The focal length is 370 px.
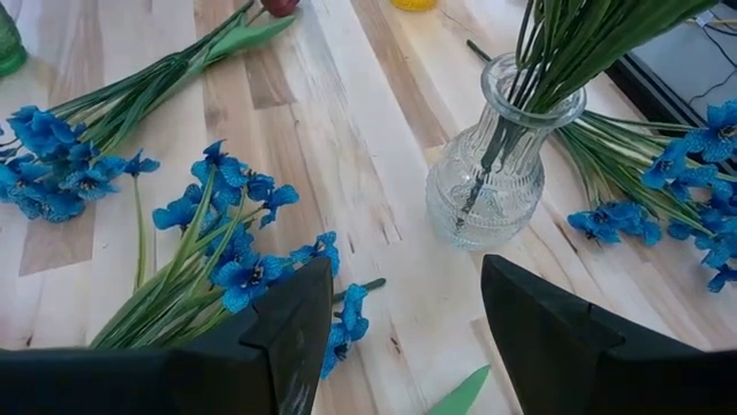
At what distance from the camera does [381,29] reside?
16.30 inches

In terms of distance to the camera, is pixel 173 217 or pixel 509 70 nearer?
pixel 509 70

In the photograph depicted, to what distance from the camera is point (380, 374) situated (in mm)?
234

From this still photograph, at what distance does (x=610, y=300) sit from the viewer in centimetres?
26.5

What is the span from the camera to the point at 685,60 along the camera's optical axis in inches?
70.45

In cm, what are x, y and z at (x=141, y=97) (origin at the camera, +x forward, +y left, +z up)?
(32.3, 20.3, 9.8)

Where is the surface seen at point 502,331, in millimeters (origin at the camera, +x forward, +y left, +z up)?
(92, -32, -30)

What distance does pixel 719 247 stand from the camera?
0.25 metres

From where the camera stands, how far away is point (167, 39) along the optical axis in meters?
0.39

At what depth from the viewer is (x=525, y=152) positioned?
0.657 feet

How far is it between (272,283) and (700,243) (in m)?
0.30

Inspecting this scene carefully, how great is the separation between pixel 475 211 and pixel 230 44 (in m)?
0.29

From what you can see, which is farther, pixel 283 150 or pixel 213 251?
pixel 283 150

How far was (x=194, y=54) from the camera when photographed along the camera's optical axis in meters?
0.37

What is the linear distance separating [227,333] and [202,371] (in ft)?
0.07

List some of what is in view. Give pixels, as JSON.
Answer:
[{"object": "clear glass vase", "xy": [489, 173]}]

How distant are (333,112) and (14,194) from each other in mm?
243

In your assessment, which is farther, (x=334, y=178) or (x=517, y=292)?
(x=334, y=178)
